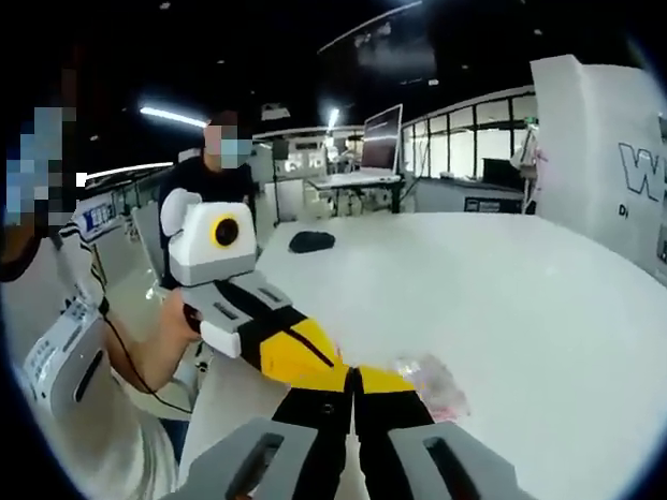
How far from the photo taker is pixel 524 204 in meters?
1.91

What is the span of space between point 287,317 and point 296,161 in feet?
17.19

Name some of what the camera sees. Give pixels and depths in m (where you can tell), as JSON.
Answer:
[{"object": "round white table", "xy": [527, 284], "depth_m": 0.283}, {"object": "person", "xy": [221, 176]}, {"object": "bag", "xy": [436, 385], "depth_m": 0.158}]

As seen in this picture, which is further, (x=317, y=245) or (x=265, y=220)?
(x=265, y=220)

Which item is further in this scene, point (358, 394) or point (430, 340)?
point (430, 340)

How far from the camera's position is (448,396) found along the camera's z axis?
145 mm

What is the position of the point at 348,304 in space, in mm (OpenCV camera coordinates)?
(20, 73, 297)

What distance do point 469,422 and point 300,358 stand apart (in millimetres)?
146

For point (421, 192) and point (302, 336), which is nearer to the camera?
point (302, 336)

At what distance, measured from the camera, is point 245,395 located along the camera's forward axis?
0.536ft

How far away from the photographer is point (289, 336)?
12.5 centimetres

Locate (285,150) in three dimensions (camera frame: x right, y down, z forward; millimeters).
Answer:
(-829, -1683, 3512)

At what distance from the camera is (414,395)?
0.245 ft

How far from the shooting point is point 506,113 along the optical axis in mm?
2457

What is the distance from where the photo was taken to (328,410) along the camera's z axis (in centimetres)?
6.8

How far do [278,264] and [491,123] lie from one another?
4461mm

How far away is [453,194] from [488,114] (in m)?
2.56

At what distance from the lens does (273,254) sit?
1.606 feet
